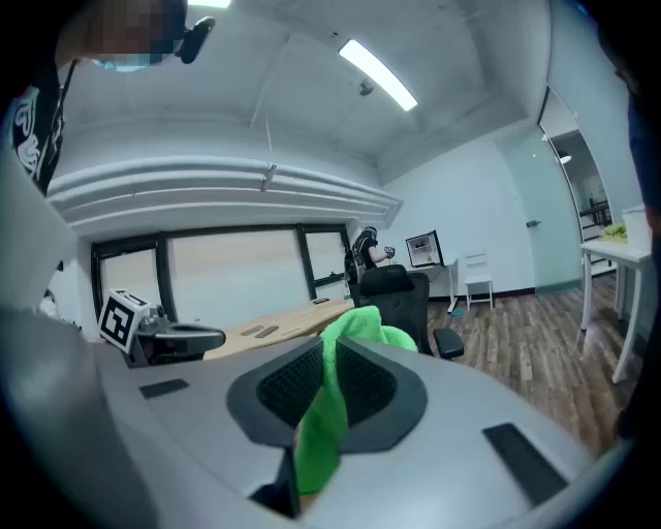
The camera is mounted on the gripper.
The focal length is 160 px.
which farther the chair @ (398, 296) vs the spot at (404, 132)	the spot at (404, 132)
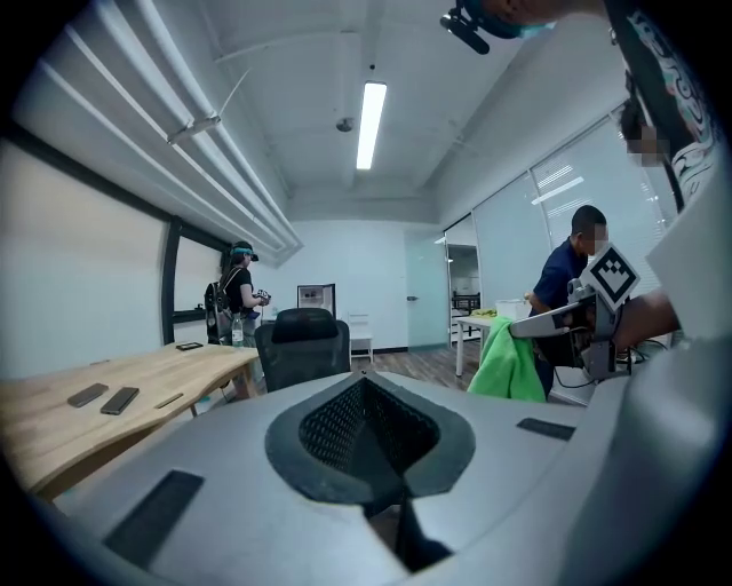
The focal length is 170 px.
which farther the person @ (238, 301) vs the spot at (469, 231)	the spot at (469, 231)
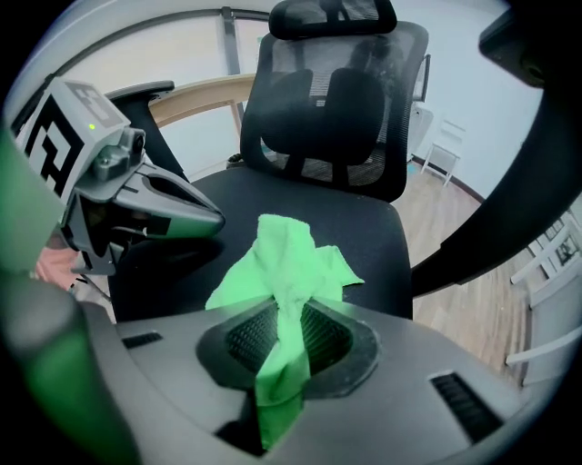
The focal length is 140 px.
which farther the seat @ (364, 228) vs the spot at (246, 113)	the spot at (246, 113)
